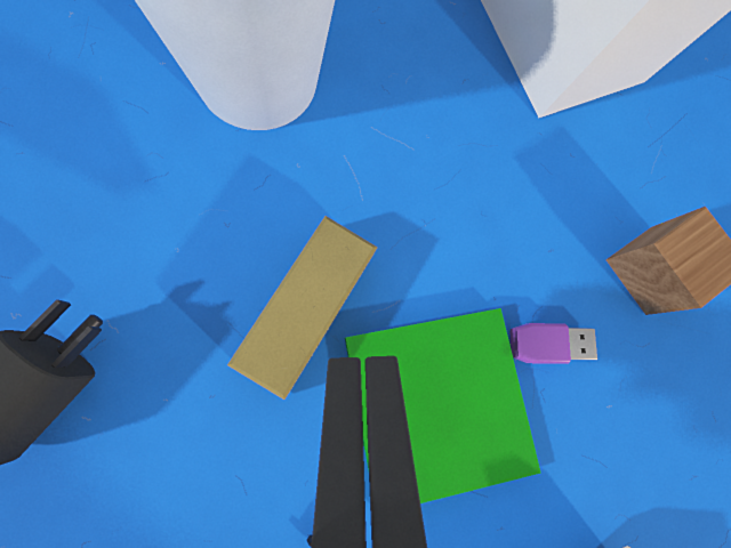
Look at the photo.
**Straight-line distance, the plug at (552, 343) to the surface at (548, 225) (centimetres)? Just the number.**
5.0

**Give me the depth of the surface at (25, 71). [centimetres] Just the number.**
16.8

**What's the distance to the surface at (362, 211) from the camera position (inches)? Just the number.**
6.8

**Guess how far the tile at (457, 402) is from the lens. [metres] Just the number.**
0.157

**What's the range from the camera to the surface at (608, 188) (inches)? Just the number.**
7.4

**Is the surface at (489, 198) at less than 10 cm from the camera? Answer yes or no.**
no

